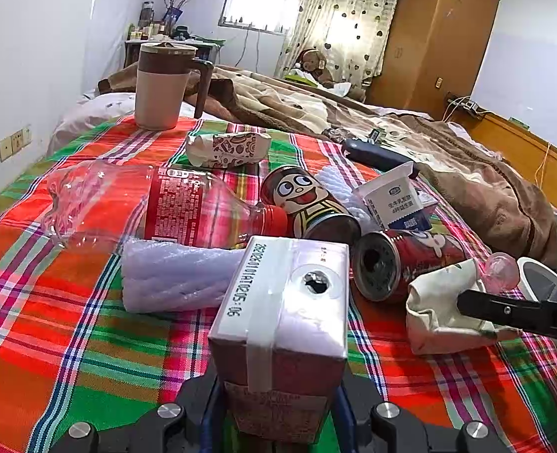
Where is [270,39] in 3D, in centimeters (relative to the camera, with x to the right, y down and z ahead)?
(-7.8, -171.4, 240.8)

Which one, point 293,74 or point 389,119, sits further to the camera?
point 293,74

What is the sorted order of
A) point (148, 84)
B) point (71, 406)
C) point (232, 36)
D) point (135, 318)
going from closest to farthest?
1. point (71, 406)
2. point (135, 318)
3. point (148, 84)
4. point (232, 36)

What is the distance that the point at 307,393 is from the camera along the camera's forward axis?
0.08 meters

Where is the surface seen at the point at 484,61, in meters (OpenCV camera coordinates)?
(1.615, -1.410, 1.798)

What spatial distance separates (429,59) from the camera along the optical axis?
183.6 cm

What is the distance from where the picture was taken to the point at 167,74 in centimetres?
38.6

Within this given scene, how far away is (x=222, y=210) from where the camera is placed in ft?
0.60

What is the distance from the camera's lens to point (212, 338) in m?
0.08

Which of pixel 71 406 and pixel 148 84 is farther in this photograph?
pixel 148 84

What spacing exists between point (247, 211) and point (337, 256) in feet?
0.36

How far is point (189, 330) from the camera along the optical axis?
14.9 cm

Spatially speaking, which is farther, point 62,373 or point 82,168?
point 82,168

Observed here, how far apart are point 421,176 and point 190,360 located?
0.55 m

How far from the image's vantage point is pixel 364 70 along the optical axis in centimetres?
251.1

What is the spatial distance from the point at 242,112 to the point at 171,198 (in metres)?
0.71

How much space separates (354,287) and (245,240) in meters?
0.09

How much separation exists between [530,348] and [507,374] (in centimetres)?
6.8

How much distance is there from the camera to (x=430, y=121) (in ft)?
6.31

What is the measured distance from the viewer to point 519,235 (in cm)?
83.5

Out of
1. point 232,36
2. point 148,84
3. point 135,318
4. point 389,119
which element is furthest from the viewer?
point 232,36

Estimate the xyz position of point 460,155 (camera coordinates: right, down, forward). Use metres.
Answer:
(0.928, -0.401, 1.361)

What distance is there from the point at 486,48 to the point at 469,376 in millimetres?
2741
